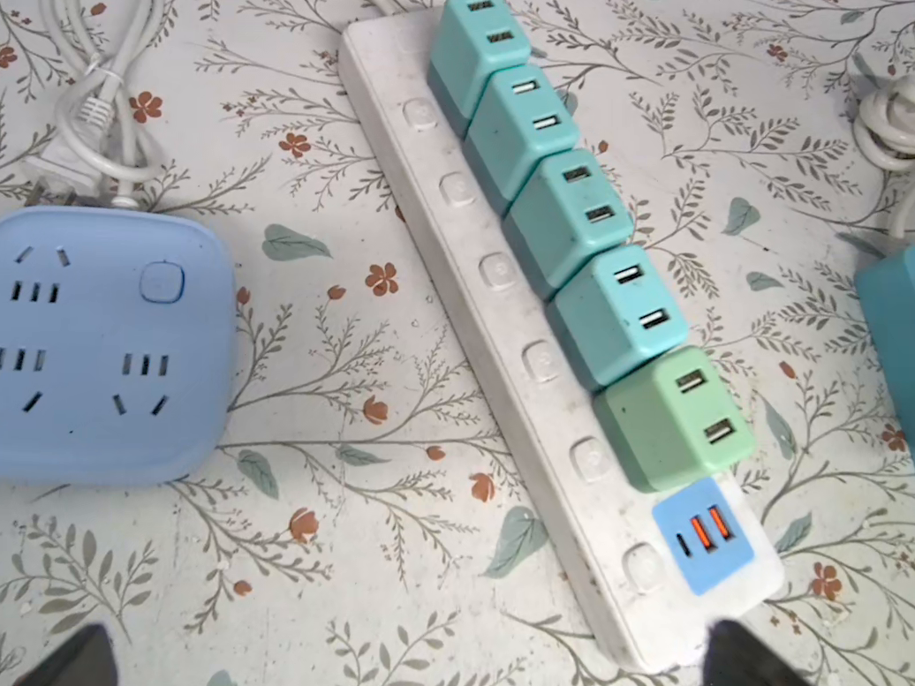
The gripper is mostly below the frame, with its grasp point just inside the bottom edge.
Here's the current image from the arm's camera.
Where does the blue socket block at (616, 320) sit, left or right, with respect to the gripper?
Pretty sure it's right.
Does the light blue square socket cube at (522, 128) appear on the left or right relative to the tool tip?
Right, as far as I can tell.
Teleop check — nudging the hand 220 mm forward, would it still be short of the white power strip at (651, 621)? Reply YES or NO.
NO
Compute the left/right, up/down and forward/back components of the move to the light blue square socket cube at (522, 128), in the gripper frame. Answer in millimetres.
You'd move 49 mm to the right, 44 mm up and 183 mm forward.
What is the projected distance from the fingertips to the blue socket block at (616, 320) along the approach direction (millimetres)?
About 133 mm, forward only.
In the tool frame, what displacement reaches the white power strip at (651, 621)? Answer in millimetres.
The TCP reaches the white power strip at (651, 621) after a tool-frame translation of 93 mm to the right, 108 mm down and 90 mm forward.
